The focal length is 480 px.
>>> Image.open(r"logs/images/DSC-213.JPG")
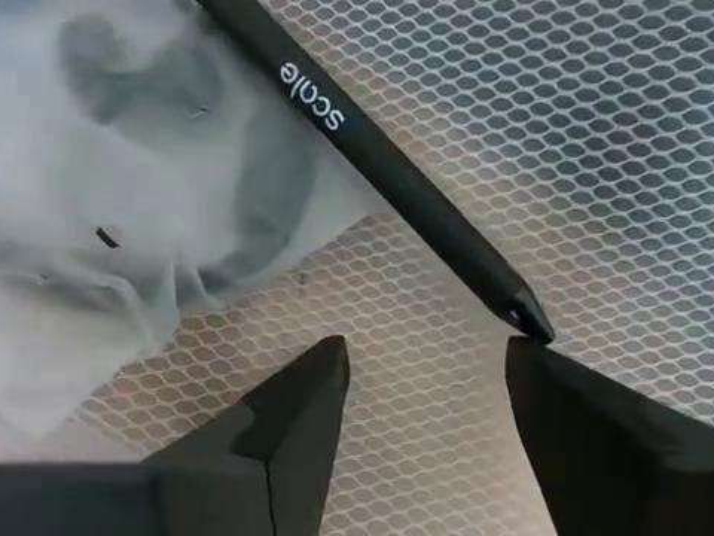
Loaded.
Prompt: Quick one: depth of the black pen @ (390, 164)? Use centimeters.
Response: 9.5

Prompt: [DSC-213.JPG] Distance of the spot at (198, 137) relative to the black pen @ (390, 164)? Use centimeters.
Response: 4.2

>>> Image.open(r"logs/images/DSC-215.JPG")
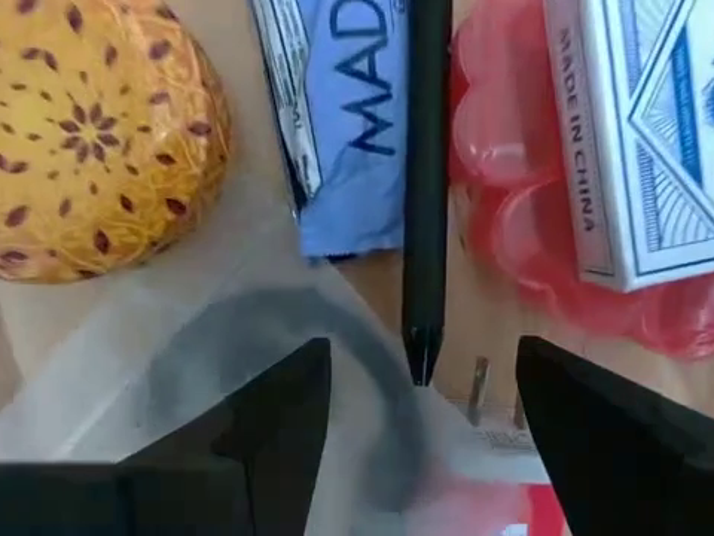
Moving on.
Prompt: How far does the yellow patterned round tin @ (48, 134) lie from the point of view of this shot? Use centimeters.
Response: 8.8

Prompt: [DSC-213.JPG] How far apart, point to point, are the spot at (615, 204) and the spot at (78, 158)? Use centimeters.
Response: 12.6

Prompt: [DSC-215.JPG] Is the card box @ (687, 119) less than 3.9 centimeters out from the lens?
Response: No

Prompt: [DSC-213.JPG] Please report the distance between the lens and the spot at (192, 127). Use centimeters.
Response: 10.3

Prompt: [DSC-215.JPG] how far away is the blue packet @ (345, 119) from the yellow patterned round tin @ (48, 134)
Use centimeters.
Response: 6.0

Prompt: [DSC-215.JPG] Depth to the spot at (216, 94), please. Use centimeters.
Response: 9.9

